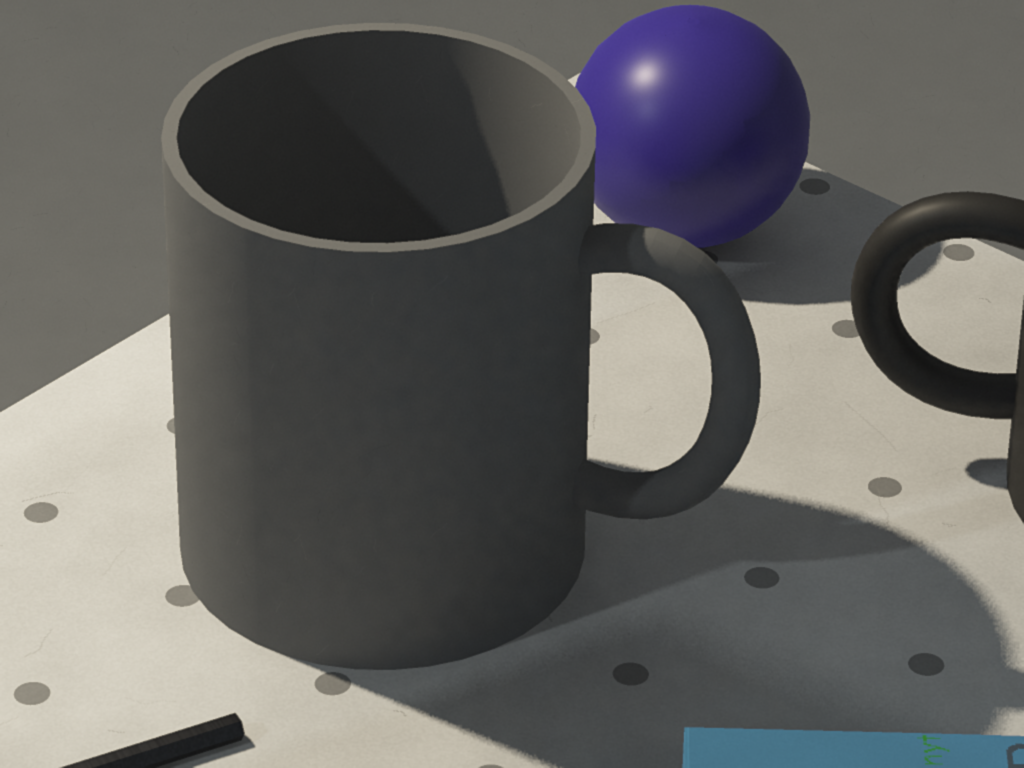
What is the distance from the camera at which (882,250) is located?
2.813 ft

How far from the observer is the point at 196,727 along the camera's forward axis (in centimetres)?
80.7

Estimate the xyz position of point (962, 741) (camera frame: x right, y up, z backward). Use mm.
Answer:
(87, -69, -781)

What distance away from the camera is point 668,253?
0.799m

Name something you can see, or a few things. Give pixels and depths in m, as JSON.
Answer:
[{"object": "ball", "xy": [695, 123], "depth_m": 0.921}]

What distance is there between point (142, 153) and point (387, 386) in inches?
77.14

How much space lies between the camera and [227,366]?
800 mm

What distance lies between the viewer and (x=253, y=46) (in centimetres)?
83.3

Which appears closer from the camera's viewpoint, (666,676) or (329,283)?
(329,283)

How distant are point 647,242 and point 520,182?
2.16 inches

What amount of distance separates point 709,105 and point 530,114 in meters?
0.097

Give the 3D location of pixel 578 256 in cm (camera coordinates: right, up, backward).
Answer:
(1.3, 2.5, -80.3)

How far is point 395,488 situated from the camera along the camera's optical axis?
0.804 m

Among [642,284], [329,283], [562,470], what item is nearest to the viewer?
[329,283]

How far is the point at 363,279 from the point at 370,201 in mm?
90

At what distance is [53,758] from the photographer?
806 millimetres

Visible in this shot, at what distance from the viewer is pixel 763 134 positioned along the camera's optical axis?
3.040 feet

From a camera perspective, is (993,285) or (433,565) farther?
(993,285)
